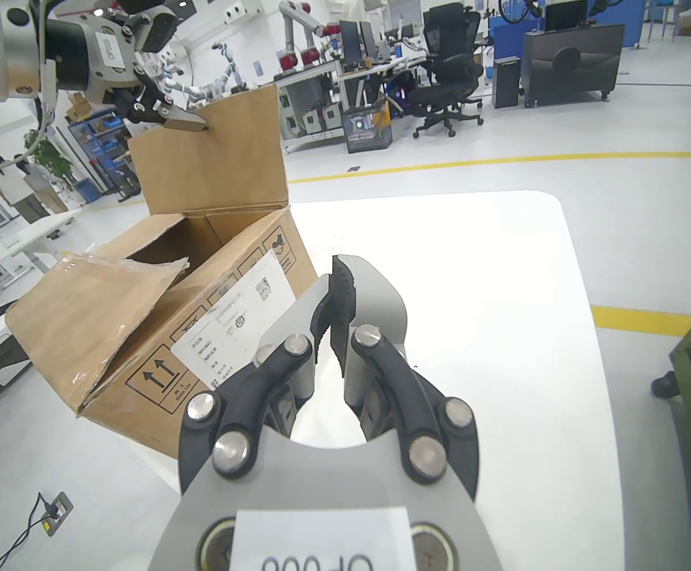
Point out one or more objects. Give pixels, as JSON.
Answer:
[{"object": "floor socket", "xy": [55, 512]}]

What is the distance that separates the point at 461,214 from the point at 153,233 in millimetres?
490

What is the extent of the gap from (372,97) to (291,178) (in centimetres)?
131.2

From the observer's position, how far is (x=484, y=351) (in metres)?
0.278

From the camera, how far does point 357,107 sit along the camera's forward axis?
2.612 meters

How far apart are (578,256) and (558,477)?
1.293 m

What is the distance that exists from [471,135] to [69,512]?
3.497 metres

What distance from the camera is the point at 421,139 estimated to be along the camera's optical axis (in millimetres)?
2644

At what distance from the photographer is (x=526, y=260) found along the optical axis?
354 millimetres

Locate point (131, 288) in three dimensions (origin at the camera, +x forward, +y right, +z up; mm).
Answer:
(212, -183, -3)

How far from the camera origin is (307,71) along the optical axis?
2835 mm

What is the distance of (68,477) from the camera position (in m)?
0.876

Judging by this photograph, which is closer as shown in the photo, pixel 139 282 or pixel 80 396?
pixel 80 396

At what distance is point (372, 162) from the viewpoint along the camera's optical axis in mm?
2495

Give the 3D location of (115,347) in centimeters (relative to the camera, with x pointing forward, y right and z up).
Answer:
(17.0, -15.8, -4.3)

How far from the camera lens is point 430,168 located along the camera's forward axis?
2077 mm

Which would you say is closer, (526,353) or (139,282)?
(139,282)

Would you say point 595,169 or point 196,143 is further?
point 595,169
